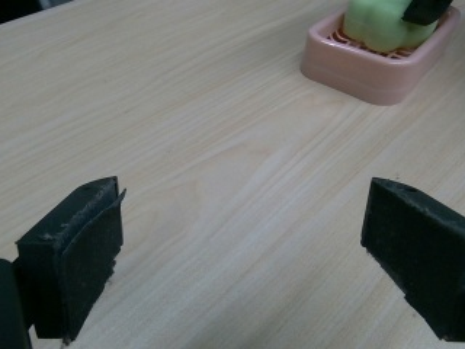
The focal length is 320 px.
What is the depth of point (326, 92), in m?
0.250
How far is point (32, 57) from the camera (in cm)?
30.6
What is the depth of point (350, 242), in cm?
16.7
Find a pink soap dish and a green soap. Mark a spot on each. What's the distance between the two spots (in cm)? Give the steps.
Pink soap dish: pixel (369, 74), depth ≈ 22.8 cm
Green soap: pixel (377, 26), depth ≈ 23.6 cm
Difference across the image ≈ 4.0 cm
Depth difference = 23.6 − 22.8 = 0.8 cm
Total distance = √(difference across the image² + depth difference²) = √(4.0² + 0.8²) = 4.1 cm
